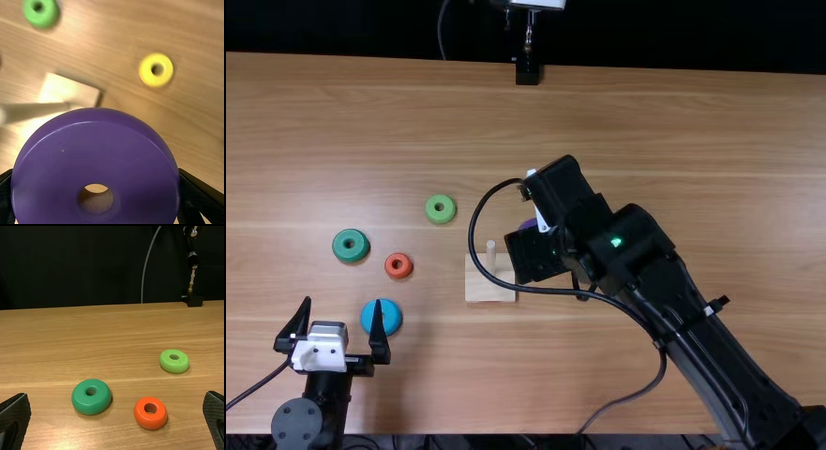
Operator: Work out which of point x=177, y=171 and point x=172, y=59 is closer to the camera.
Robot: point x=177, y=171
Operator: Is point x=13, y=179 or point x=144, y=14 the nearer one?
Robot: point x=13, y=179
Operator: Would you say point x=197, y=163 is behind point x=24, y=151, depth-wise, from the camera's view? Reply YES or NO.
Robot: YES
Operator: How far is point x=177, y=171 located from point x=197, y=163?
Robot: about 24.1 centimetres
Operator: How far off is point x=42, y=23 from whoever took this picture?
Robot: about 26.5 centimetres
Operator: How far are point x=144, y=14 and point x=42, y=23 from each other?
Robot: about 15.6 centimetres
